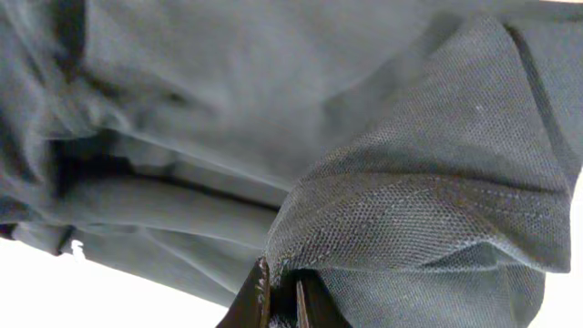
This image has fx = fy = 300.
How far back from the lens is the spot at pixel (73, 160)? Looks like 18.0 cm.
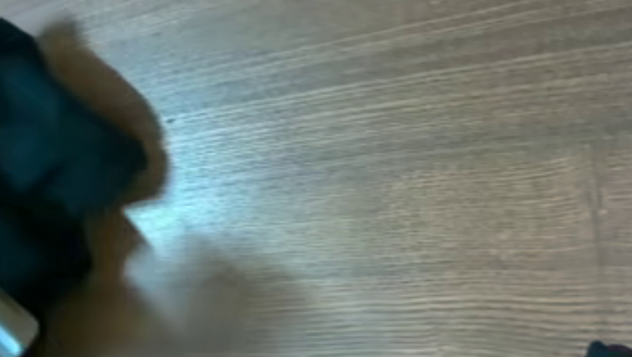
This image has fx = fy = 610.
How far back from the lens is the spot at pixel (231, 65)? Looks like 34.4 cm.
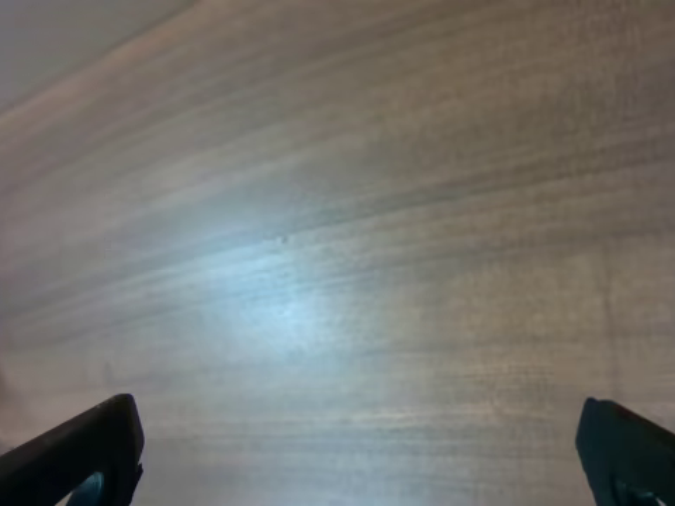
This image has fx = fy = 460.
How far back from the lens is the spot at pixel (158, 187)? Looks like 43.7 cm.
